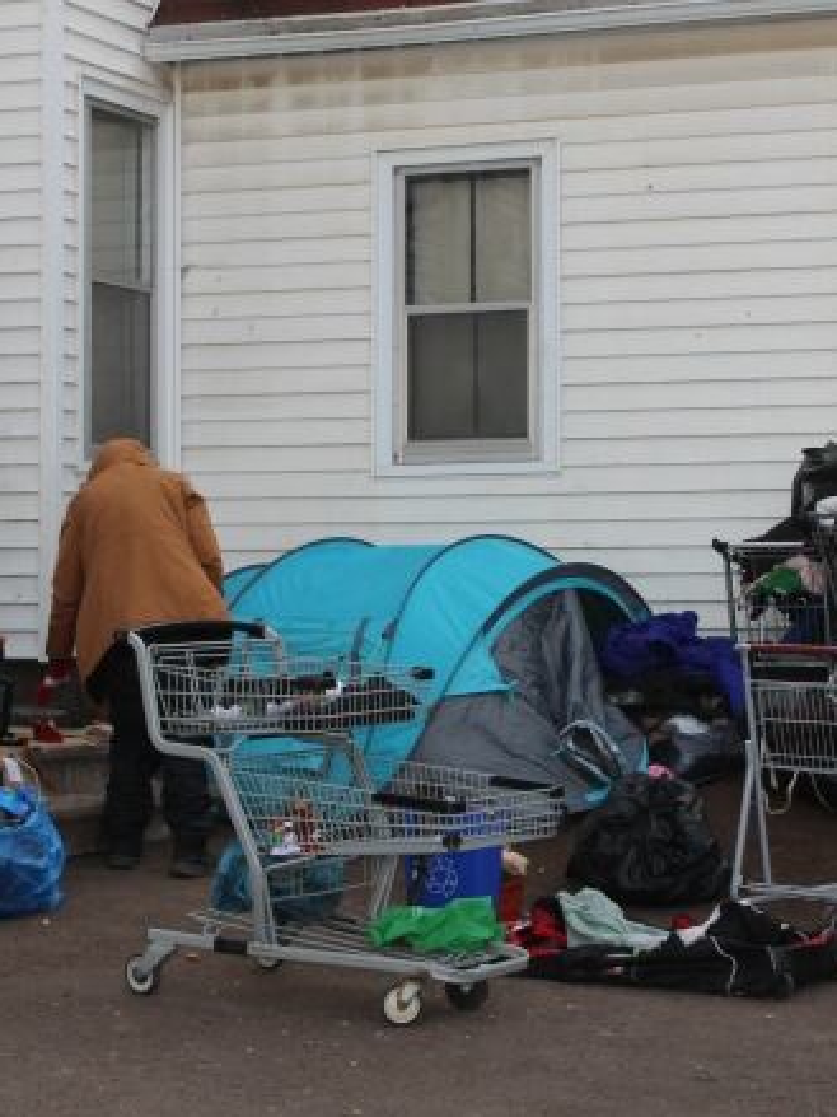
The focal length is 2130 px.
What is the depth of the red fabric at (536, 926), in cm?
738.7
